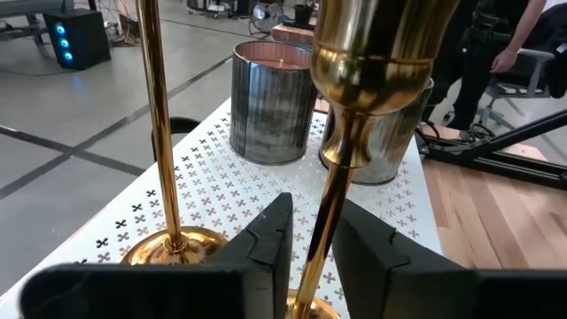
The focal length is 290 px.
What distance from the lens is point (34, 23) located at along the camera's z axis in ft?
10.11

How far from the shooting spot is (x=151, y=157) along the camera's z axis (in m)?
1.88

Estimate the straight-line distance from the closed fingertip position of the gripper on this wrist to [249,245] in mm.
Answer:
47

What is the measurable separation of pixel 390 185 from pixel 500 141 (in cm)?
45.3

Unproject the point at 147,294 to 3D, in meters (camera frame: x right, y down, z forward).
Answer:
(-0.017, 0.017, 0.036)

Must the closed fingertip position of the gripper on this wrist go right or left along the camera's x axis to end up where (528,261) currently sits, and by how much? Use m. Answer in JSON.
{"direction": "right", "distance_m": 0.338}

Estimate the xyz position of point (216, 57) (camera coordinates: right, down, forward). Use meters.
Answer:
(-0.901, -1.370, 3.741)

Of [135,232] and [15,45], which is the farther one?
[15,45]

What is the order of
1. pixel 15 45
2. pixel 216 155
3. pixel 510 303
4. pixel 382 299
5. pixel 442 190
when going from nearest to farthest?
pixel 510 303, pixel 382 299, pixel 216 155, pixel 442 190, pixel 15 45

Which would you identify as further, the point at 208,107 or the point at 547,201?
the point at 208,107

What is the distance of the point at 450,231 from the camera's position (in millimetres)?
439

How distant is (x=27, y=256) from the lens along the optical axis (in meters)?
1.22

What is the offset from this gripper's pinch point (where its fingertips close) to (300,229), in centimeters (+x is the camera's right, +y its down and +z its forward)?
(0.1, 2.9, 9.5)

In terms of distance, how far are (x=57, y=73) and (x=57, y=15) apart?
20.95 inches

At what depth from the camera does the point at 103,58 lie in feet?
10.39

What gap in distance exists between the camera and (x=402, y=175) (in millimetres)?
275

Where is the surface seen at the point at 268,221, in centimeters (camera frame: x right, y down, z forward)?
(-0.5, 1.7, 8.0)

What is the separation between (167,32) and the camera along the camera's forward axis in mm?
4445

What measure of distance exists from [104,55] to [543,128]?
12.488 feet

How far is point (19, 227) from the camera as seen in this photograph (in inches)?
52.37

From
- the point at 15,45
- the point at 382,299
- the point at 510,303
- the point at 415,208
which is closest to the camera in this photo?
the point at 510,303

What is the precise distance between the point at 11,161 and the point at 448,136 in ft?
7.42

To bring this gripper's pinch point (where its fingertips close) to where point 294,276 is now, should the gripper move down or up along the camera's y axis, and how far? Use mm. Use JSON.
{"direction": "down", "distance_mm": 50}

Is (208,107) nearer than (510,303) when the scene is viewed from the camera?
No

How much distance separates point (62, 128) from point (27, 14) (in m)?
1.63

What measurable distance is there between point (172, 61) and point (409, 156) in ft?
11.91

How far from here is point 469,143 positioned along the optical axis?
639mm
